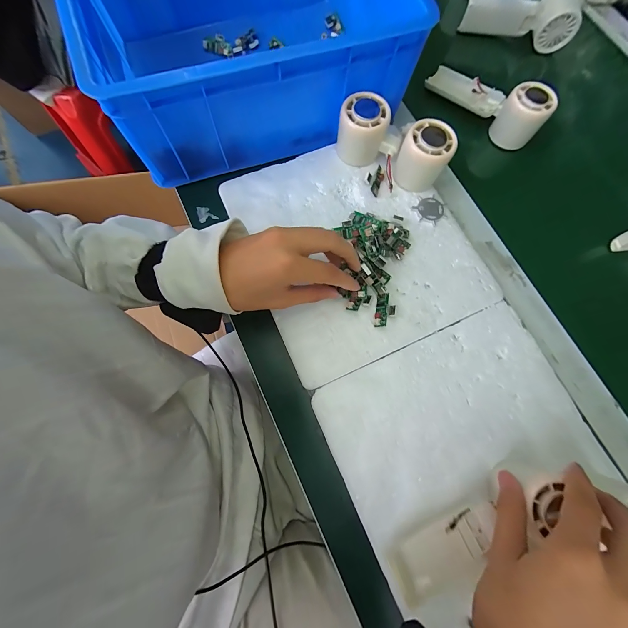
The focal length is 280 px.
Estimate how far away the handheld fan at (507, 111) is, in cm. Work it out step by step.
Endpoints: (439, 66), (529, 141)
Real size ≈ 16.1 cm
Apparent size = sqrt((529 - 439)^2 + (141 - 66)^2) = 117 px
Depth = focal length * real size / apparent size = 280 * 16.1 / 117 = 38.5 cm
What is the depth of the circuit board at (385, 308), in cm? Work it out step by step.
Endpoints: (387, 292), (382, 326)
Real size ≈ 3.7 cm
Apparent size = sqrt((387 - 382)^2 + (326 - 292)^2) = 34 px
Depth = focal length * real size / apparent size = 280 * 3.7 / 34 = 30.5 cm
